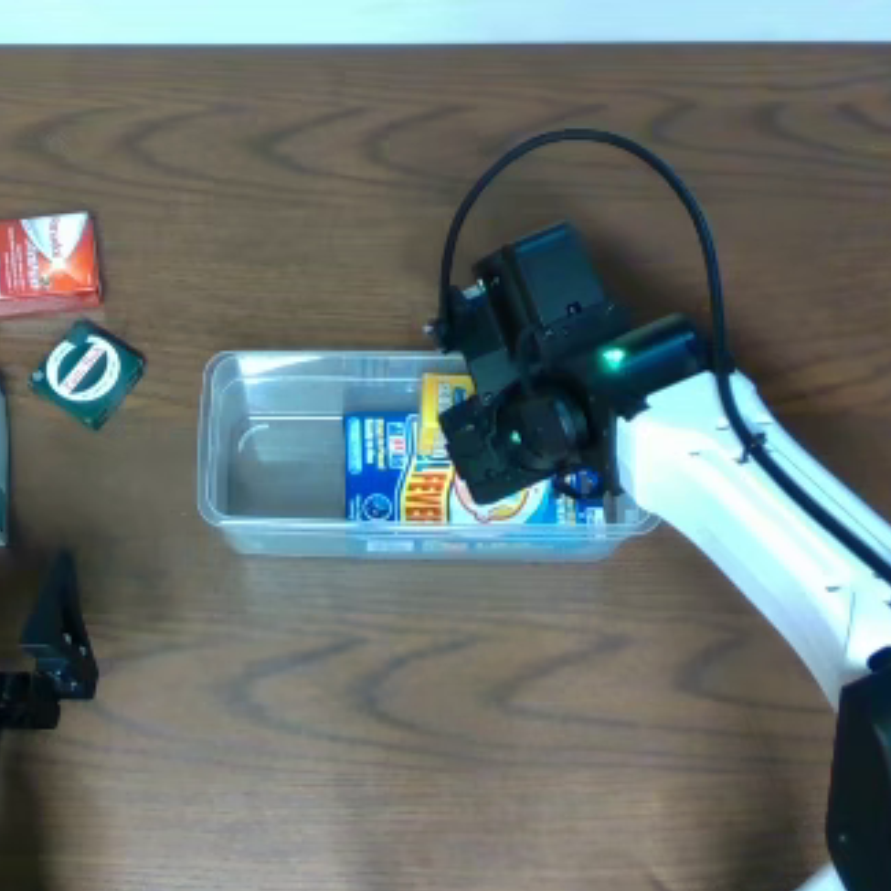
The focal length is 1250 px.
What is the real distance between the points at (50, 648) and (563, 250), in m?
0.349
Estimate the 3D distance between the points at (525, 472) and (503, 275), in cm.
14.4
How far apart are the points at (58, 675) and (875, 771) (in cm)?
42.5
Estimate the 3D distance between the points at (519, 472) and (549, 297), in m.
0.149
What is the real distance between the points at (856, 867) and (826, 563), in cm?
12.0
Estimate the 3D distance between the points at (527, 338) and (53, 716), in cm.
34.4
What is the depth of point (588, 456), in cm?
63.0
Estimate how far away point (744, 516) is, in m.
0.523
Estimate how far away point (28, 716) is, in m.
0.710
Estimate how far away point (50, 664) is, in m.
0.702
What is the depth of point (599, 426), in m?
0.599
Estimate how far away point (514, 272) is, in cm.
67.5
